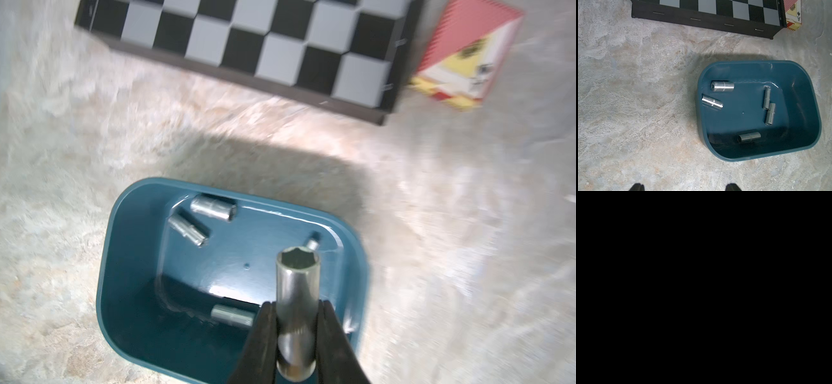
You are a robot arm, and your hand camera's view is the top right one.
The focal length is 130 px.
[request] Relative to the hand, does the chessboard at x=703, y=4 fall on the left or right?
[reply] Right.
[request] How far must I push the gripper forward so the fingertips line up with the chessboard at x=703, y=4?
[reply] 11.4 in.
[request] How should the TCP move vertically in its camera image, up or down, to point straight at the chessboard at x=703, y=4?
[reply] Up.
